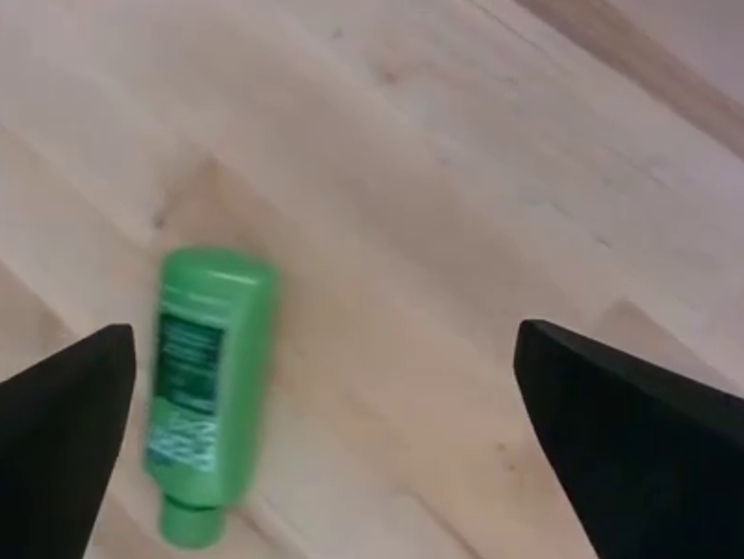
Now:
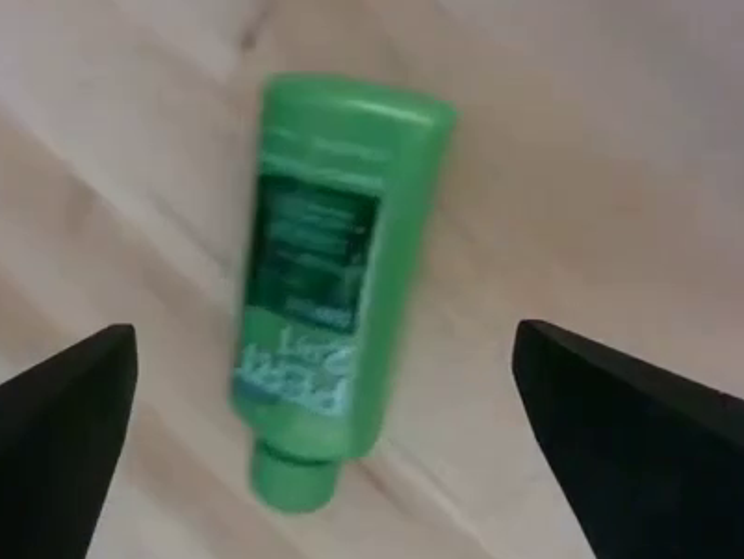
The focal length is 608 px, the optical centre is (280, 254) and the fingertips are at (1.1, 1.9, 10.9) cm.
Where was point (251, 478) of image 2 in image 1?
[160, 523]
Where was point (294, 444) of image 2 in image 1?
[186, 495]
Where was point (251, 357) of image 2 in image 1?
[155, 433]
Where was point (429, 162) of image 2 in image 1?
[258, 308]
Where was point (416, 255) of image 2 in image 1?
[265, 369]
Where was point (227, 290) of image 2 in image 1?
[142, 385]
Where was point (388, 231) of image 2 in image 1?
[234, 350]
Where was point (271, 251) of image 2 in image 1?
[166, 361]
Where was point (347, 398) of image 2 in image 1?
[216, 459]
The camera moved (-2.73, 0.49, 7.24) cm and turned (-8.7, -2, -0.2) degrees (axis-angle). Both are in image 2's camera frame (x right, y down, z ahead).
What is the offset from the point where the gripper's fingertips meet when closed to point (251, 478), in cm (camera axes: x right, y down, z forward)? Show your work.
Match in image 1: (160, 523)
Lens distortion: small
Without the rotation = (160, 523) rotated by (8.7, 2, 0.2) degrees = (187, 417)
Disparity in x = 187 - 251 = -64 px
Pixels from centre = 187 - 280 = -93 px
Depth = (focal length * move right - pixels from centre * move ahead) / disparity = (608 * (-2.73) - (-93) * 7.24) / (-64) = (-1659.84 - (-673.32)) / (-64) = -986.52 / (-64) = 15.4 cm
Right of the camera = (x - centre x) * depth / focal length = (251 - 280) * 15.4 / 608 = -0.7 cm
Down from the camera = (y - centre y) * depth / focal length = (478 - 254) * 15.4 / 608 = 5.7 cm
From the fingertips = (right, down, depth) - fingertips = (-0.7, 5.7, 15.4) - (1.1, 1.9, 10.9) = (-1.8, 3.8, 4.5) cm
Between the fingers? no
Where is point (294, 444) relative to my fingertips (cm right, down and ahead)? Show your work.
Match in image 1: (186, 495)
Lens distortion: small
Without the rotation = (186, 495) rotated by (8.7, 2, 0.2) degrees = (211, 392)
Disparity in x = 211 - 294 = -83 px
Pixels from centre = 211 - 280 = -69 px
Depth = (focal length * move right - pixels from centre * move ahead) / disparity = (608 * (-2.73) - (-69) * 7.24) / (-83) = (-1659.84 - (-499.56)) / (-83) = -1160.28 / (-83) = 14.0 cm
Right of the camera = (x - centre x) * depth / focal length = (294 - 280) * 14.0 / 608 = 0.3 cm
Down from the camera = (y - centre y) * depth / focal length = (444 - 254) * 14.0 / 608 = 4.4 cm
From the fingertips = (right, down, depth) - fingertips = (0.3, 4.4, 14.0) - (1.1, 1.9, 10.9) = (-0.8, 2.5, 3.1) cm
Between the fingers? no
